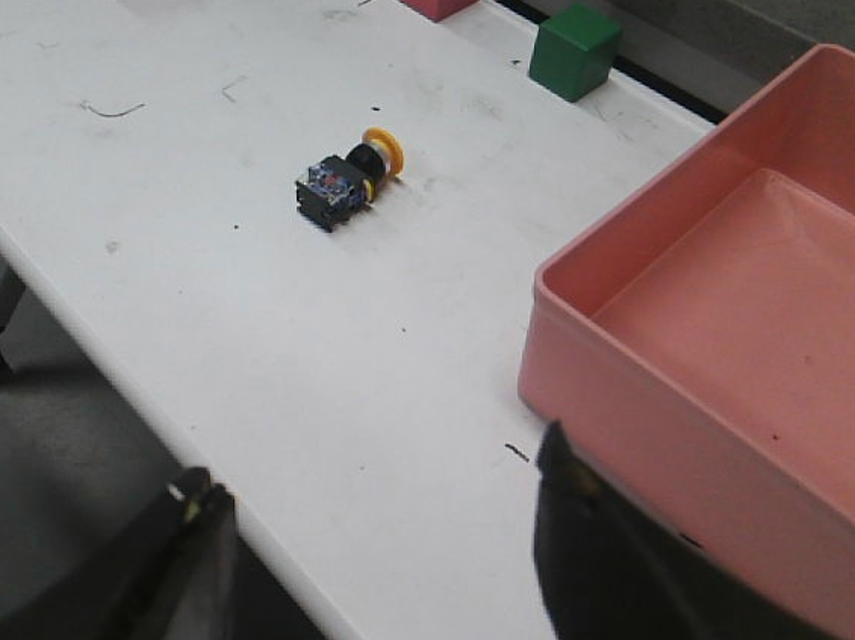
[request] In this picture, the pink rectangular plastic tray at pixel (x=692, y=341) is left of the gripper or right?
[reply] From what I can see, right.
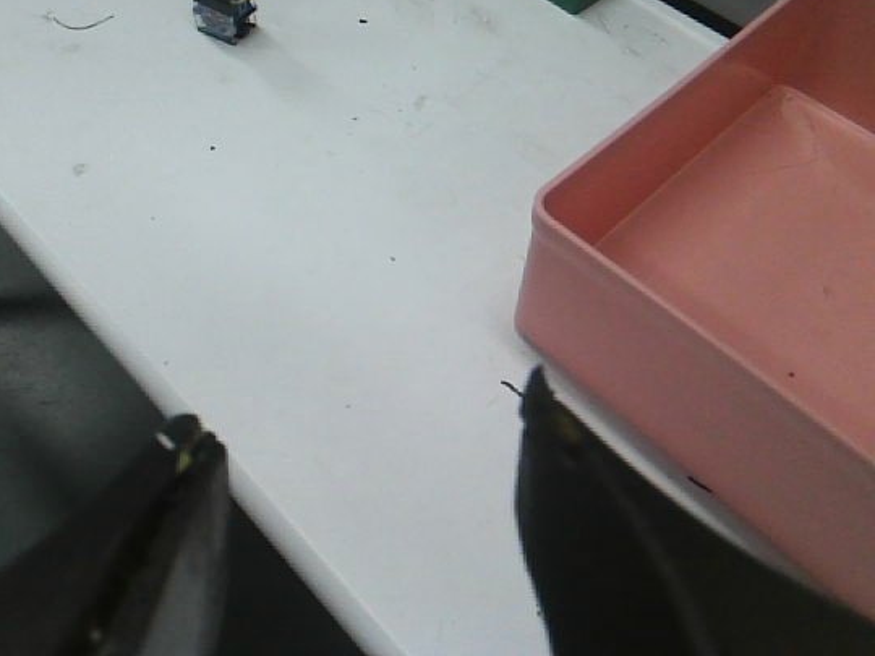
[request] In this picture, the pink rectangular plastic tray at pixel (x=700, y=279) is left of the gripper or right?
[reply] From what I can see, right.
